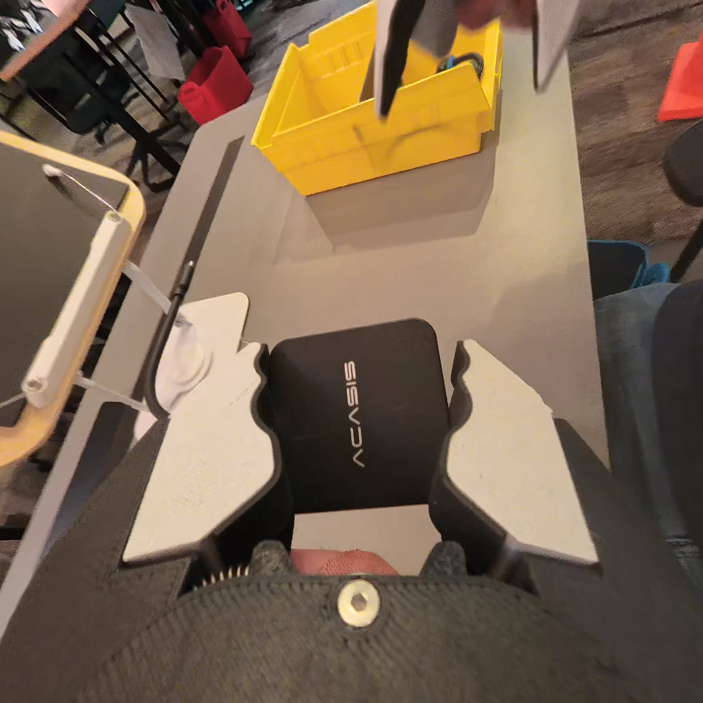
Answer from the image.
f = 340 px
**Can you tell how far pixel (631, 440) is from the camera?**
~0.26 metres

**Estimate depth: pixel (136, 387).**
~0.55 metres

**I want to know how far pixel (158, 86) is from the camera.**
~3.55 metres

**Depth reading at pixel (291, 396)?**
~0.12 metres

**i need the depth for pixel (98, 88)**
~2.05 metres

